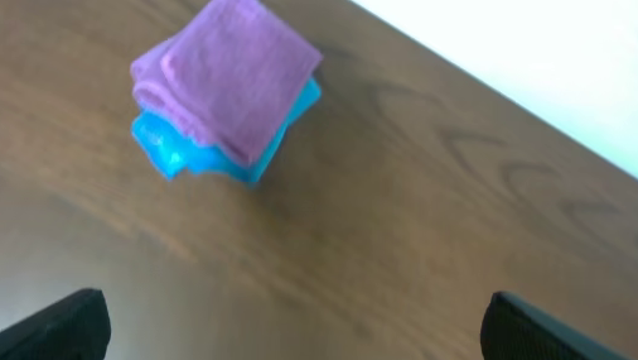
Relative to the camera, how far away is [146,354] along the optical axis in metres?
0.329

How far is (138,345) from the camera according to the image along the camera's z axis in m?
0.327

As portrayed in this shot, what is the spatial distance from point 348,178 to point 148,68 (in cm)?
22.7

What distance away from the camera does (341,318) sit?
1.313ft

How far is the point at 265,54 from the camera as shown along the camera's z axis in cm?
35.9

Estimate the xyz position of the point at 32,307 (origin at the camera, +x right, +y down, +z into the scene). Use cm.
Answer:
(-22.3, 9.9, 30.4)

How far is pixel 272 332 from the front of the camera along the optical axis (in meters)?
0.372

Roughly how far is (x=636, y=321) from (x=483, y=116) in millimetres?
327

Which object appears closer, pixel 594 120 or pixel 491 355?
pixel 491 355

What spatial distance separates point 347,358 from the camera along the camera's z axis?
1.296 ft

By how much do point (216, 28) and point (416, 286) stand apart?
0.321 m

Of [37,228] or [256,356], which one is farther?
[256,356]

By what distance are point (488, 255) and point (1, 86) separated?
51.7 cm

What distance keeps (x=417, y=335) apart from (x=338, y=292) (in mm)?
98

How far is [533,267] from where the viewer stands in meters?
0.508

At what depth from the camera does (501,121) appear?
1.781 ft

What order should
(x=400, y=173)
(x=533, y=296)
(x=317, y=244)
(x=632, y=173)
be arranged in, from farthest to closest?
(x=632, y=173)
(x=533, y=296)
(x=400, y=173)
(x=317, y=244)

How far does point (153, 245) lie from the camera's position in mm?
347

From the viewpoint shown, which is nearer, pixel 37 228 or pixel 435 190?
pixel 37 228

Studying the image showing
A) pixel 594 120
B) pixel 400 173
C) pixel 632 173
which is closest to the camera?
pixel 400 173

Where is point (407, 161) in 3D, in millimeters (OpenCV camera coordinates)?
(99, -22, 471)

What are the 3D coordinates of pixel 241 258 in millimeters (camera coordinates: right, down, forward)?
(-72, 72, 375)

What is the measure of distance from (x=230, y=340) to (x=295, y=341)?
6.1 cm
